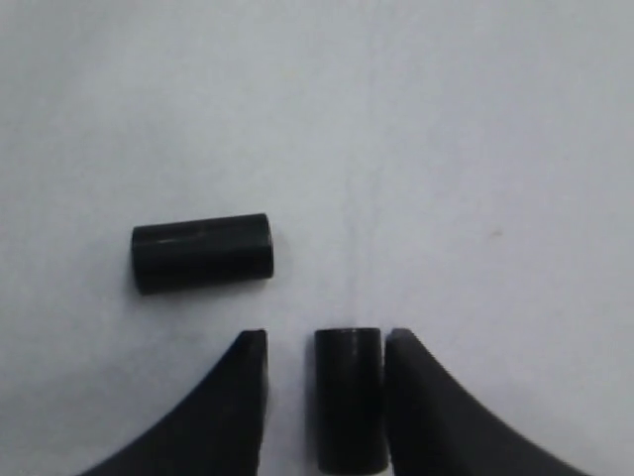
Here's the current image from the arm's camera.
The depth gap between the point at (164, 244) and the farther point at (215, 58) is 0.03 metres.
The depth gap between the point at (393, 441) and the farther point at (263, 307) is 0.04 metres.
The short black cylindrical sleeve near (350, 398) sits 0.13 metres from the camera.
Out of the point at (573, 358) and the point at (61, 244), closest to the camera is the point at (61, 244).
The point at (424, 267) has a depth from the camera of 0.16 metres.
The vector from the short black cylindrical sleeve near (350, 398) to the point at (215, 58) has a length of 0.11 metres.
The distance separating the point at (164, 244) and the point at (61, 244) is roughly 0.03 metres.
From the point at (263, 307) to the point at (393, 441) it is 0.05 metres.
